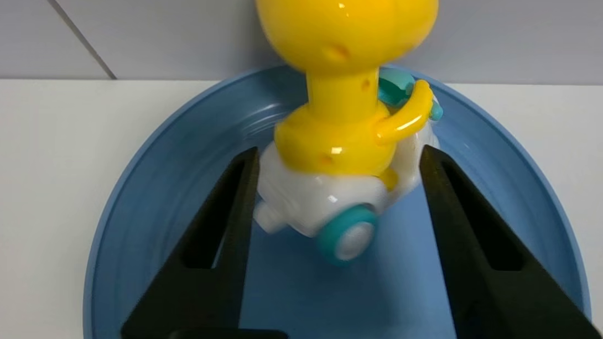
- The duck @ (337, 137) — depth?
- About 12.4 centimetres from the camera.
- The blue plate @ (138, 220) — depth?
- About 16.9 centimetres from the camera.
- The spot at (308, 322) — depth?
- About 16.7 centimetres from the camera.
